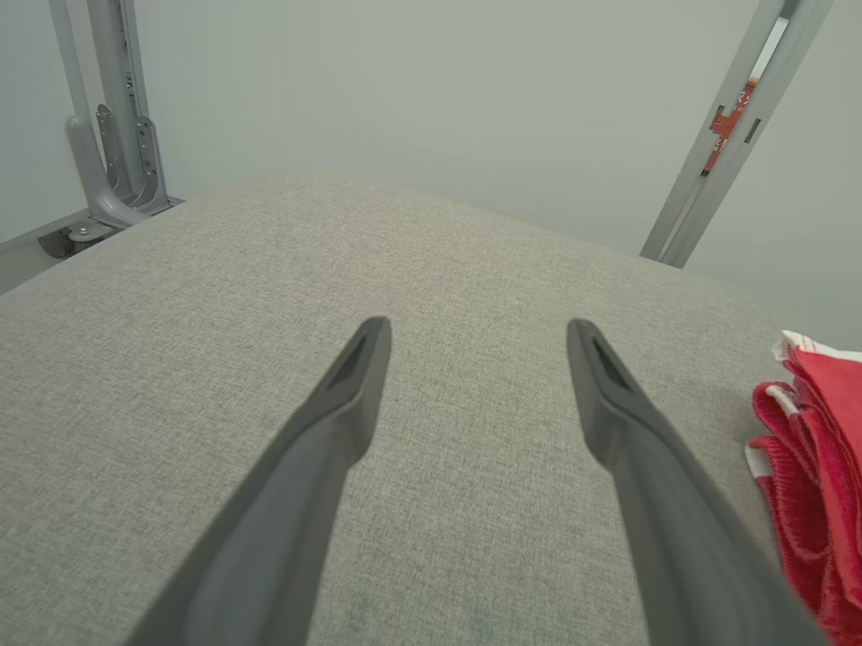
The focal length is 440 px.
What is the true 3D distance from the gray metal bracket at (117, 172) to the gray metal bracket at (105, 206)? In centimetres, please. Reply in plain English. roughly 11.6 centimetres
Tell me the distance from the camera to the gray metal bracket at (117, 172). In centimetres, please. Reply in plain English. I'd estimate 86.4 centimetres.
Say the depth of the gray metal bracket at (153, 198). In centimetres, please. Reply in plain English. The gray metal bracket at (153, 198) sits about 91.3 centimetres away.
